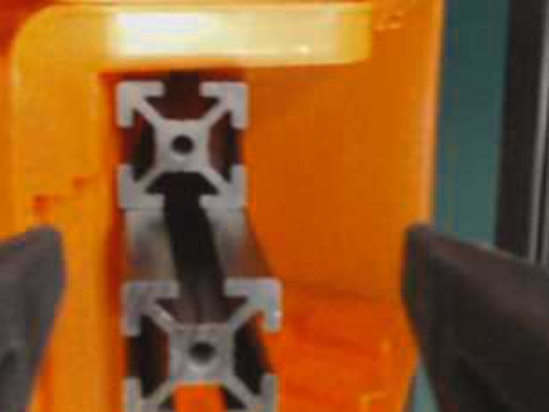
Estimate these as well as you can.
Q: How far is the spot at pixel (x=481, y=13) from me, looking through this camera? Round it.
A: The camera is 33cm from the spot at pixel (x=481, y=13).
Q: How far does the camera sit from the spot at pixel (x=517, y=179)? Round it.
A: That's 33cm.
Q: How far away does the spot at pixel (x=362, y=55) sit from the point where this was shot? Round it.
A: I'd say 19cm.
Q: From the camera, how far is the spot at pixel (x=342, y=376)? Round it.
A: 29cm from the camera.
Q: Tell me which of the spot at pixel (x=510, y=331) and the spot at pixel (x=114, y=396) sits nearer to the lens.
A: The spot at pixel (x=510, y=331) is nearer the lens.
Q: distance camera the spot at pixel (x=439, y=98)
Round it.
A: That's 34cm.
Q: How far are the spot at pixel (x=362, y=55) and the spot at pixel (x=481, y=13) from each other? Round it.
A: Around 15cm, point to point.
